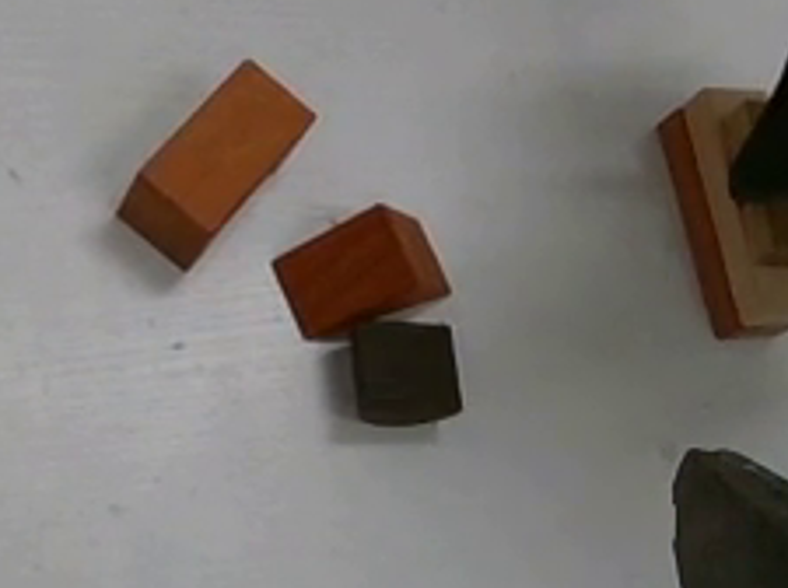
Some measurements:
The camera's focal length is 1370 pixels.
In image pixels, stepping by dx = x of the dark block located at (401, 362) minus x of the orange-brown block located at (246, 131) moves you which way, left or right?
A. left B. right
B
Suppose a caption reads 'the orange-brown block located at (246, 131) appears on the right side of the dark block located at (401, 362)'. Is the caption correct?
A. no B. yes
A
